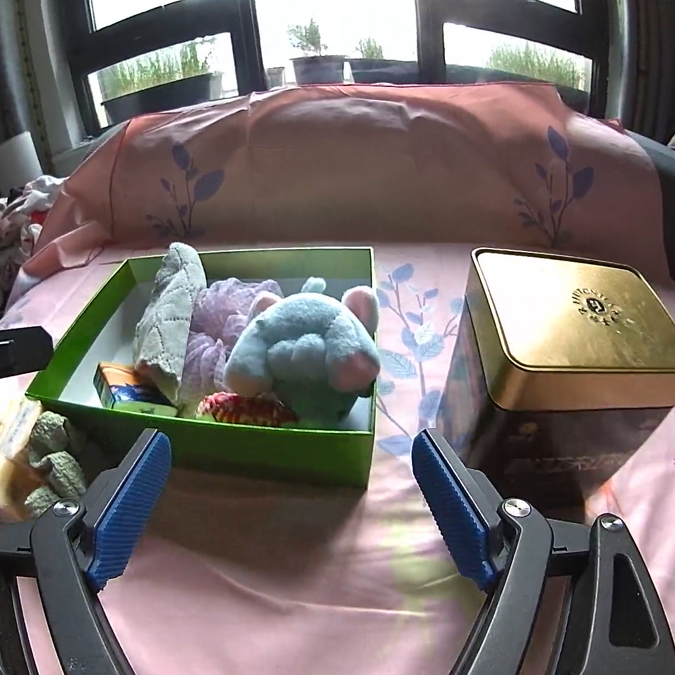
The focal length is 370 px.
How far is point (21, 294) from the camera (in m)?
0.52
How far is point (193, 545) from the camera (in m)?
0.21
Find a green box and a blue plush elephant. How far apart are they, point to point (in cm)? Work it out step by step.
Green box: pixel (326, 457), depth ≈ 21.4 cm
Blue plush elephant: pixel (306, 349), depth ≈ 21.5 cm
Offset in the image plane ≈ 6.7 cm
Depth offset = 21.5 - 21.4 = 0.1 cm
Distance = √(offset in the image plane² + depth offset²) = √(6.7² + 0.1²) = 6.7 cm
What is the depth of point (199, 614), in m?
0.18
